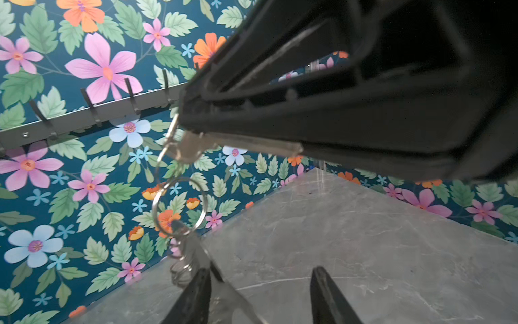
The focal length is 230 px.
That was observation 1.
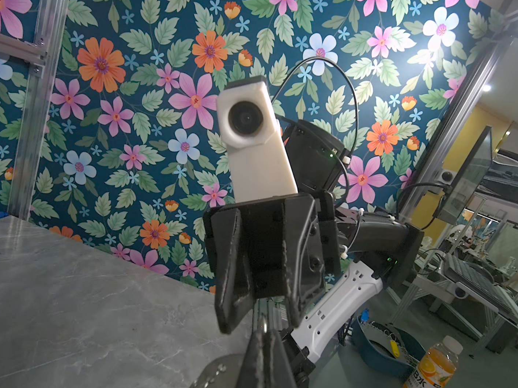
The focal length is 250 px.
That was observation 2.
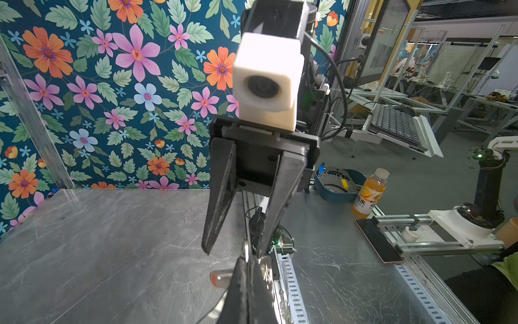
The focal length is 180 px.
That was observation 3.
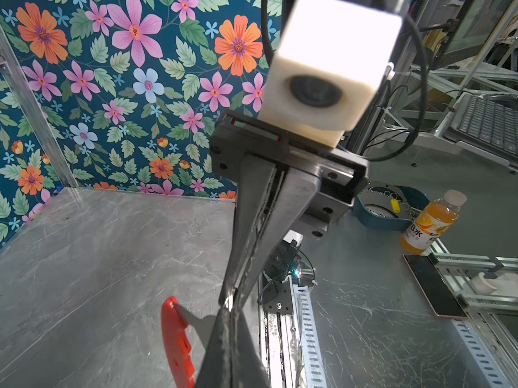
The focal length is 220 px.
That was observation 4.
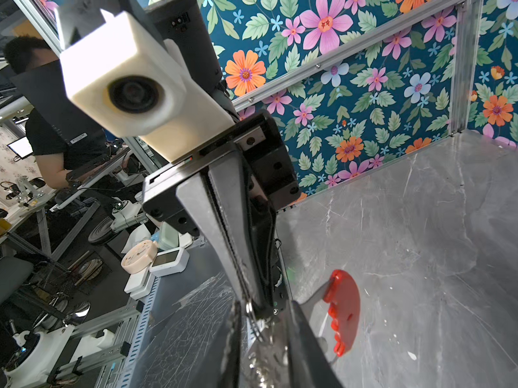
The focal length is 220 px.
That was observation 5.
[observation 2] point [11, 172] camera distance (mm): 676
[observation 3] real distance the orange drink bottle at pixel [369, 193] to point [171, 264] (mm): 710
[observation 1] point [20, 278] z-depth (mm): 489
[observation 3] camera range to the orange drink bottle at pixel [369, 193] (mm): 672
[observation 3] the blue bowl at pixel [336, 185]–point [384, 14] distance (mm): 597
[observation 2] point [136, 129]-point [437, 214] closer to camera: point [437, 214]
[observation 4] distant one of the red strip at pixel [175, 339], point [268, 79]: red strip at pixel [175, 339]
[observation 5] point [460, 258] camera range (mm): 470
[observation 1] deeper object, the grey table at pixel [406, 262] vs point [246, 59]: grey table at pixel [406, 262]
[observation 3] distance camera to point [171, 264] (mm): 517
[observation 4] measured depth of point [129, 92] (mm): 591
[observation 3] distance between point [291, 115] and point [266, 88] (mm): 53
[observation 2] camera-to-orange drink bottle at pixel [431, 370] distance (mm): 598
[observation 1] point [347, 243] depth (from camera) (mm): 559
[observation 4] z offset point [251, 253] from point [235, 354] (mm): 55
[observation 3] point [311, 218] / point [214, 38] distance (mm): 675
